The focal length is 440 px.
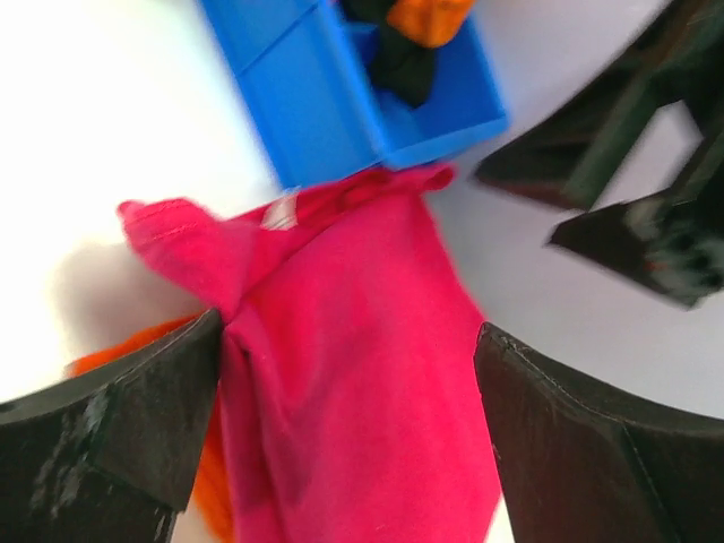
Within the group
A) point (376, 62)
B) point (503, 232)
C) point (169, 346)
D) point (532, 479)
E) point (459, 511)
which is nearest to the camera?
point (532, 479)

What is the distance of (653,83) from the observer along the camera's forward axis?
0.508 feet

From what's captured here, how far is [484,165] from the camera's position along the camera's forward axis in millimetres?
222

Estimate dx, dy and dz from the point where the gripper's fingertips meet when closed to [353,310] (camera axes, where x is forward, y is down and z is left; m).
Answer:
(0.098, 0.000, 0.000)

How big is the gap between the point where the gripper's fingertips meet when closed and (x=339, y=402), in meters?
0.09

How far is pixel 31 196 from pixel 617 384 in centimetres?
44.3

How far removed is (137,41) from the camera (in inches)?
8.61

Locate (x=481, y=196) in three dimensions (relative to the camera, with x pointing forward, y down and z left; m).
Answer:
(0.402, -0.073, -0.106)

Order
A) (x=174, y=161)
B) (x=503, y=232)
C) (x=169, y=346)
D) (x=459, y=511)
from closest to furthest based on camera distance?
1. (x=169, y=346)
2. (x=174, y=161)
3. (x=459, y=511)
4. (x=503, y=232)

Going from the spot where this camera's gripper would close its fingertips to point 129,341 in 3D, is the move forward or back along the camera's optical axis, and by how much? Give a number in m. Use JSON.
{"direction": "forward", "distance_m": 0.025}

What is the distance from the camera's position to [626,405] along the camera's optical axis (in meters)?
0.08

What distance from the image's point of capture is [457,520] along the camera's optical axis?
0.25 metres

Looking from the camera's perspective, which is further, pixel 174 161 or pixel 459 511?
pixel 459 511

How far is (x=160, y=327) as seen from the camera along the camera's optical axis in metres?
0.18

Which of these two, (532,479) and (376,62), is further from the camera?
(376,62)

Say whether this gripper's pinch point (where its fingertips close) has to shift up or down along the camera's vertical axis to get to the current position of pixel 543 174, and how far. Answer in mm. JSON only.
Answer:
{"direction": "up", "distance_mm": 63}

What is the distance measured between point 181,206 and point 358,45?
19.4cm

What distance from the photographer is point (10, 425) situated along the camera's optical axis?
0.07 m

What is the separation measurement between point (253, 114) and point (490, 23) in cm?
21.5

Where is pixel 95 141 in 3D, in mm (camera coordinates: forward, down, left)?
(194, -60, 119)

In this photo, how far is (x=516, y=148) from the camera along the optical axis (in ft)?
0.69

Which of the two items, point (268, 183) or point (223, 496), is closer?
point (223, 496)

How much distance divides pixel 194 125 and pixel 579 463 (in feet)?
0.76

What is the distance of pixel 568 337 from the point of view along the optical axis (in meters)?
0.41

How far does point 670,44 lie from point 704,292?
102 mm

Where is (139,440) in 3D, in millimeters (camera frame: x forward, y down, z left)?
(97, 36, 50)

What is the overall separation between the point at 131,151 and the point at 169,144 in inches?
0.79
